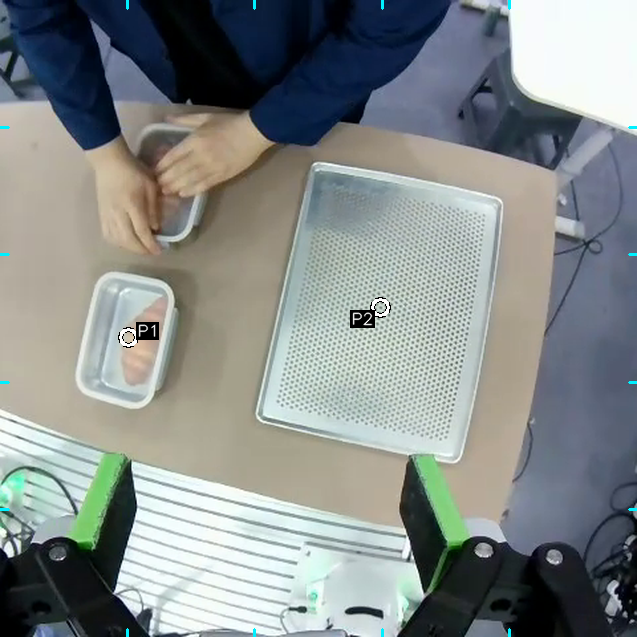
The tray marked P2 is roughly 31 centimetres across.
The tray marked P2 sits 69 centimetres from the camera.
